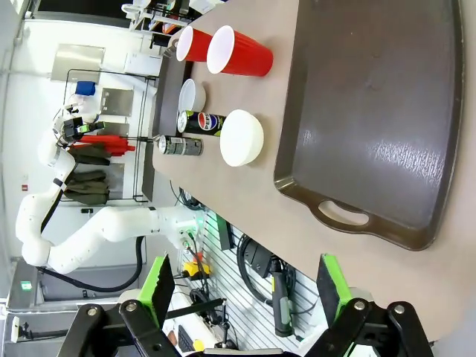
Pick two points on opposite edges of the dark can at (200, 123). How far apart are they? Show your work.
Actual span ≈ 4.7 cm
Endpoints: (199, 133), (202, 112)
Apparent span = √((202 - 199)² + (133 - 112)²) = 21 px
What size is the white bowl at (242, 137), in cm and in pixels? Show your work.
Actual span ≈ 10.6 cm
Endpoints: (242, 110), (242, 165)
Apparent span = 165 - 110 = 55 px
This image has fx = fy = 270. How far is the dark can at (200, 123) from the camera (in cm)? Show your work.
Distance = focal length × actual span / apparent span = 270 × 4.7 / 21 = 60.4 cm
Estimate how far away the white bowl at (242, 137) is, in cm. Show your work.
Distance = focal length × actual span / apparent span = 270 × 10.6 / 55 = 52.0 cm
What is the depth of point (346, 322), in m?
0.08
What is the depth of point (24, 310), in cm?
249.3
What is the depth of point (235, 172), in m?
0.61
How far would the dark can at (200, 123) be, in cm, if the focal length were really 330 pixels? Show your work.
Distance = focal length × actual span / apparent span = 330 × 4.7 / 21 = 73.9 cm
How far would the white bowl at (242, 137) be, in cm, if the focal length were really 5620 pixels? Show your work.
Distance = focal length × actual span / apparent span = 5620 × 10.6 / 55 = 1083.1 cm
